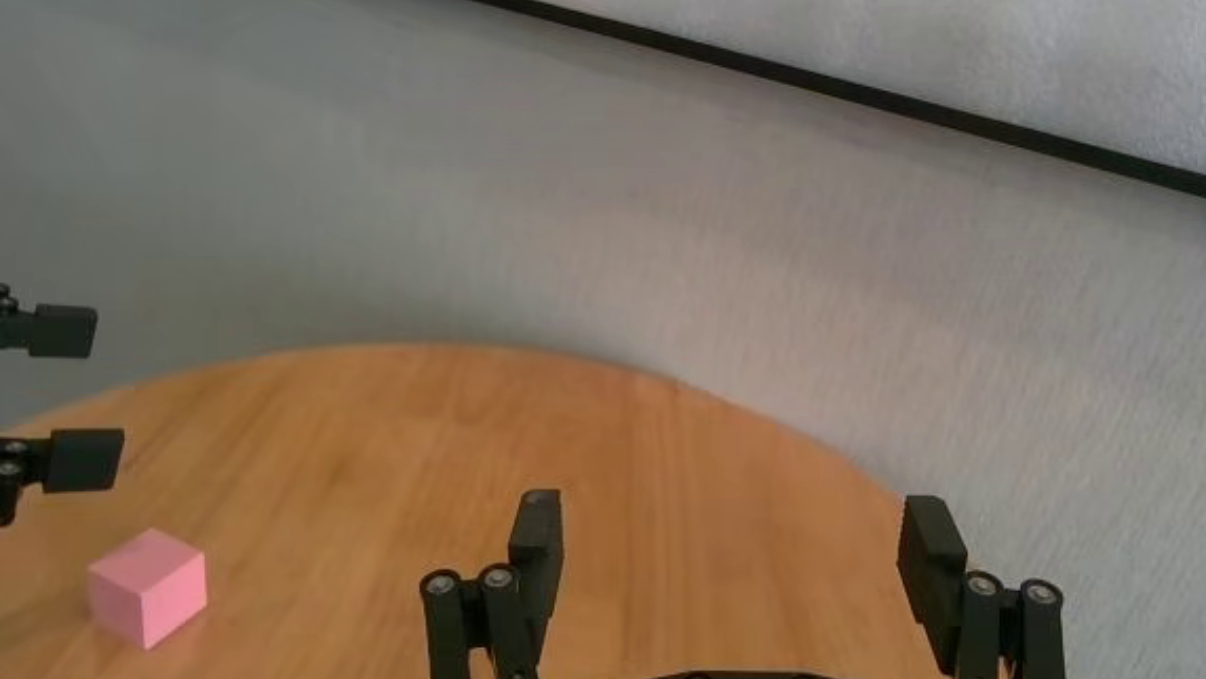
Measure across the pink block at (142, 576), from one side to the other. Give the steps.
Real size ~ 4.2 cm
Opposite edges: (122, 545), (177, 628)
Size in the image = sqrt((177 - 122)**2 + (628 - 545)**2) = 100 px
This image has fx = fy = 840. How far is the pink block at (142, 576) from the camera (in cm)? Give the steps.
Depth = focal length * real size / size in the image = 840 * 4.2 / 100 = 35.3 cm
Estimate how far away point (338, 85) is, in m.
0.705
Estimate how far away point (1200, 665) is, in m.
0.522
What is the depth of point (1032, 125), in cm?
45.9
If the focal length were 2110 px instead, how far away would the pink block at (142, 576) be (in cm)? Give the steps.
Depth = focal length * real size / size in the image = 2110 * 4.2 / 100 = 88.6 cm
